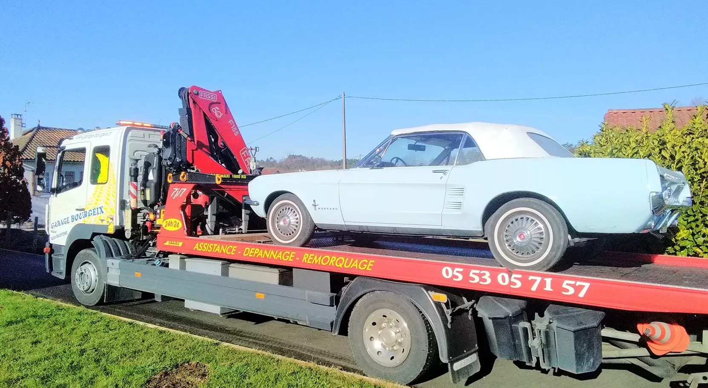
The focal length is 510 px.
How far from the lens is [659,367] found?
12.7 feet

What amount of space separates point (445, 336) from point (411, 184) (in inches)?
56.3

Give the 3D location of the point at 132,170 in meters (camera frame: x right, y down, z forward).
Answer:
(-3.31, -0.35, 7.63)

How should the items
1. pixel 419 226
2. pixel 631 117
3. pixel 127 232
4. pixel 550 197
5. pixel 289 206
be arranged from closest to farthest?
pixel 550 197, pixel 419 226, pixel 289 206, pixel 127 232, pixel 631 117

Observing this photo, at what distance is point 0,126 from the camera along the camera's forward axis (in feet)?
49.5

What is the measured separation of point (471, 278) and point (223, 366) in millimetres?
2485

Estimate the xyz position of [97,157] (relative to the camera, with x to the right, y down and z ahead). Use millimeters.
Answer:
(-3982, -572, 7941)

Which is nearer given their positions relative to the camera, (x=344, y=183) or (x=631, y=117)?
(x=344, y=183)

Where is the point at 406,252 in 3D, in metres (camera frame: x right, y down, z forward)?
(0.56, 0.63, 5.52)

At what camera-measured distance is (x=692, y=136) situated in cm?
632

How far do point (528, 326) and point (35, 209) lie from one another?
20922mm

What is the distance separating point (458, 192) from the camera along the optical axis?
4.59 metres

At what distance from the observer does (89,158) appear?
801cm

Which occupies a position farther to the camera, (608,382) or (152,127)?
(152,127)

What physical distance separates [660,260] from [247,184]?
17.3ft

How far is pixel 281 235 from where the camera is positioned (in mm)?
5824

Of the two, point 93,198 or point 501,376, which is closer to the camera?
point 501,376

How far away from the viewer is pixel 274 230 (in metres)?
5.88

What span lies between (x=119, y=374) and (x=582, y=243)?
4.41m

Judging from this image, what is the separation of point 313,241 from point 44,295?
505 centimetres

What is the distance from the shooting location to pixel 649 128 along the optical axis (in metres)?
7.36

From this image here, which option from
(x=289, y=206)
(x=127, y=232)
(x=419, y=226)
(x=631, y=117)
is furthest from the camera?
(x=631, y=117)

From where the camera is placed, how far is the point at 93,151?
798 cm
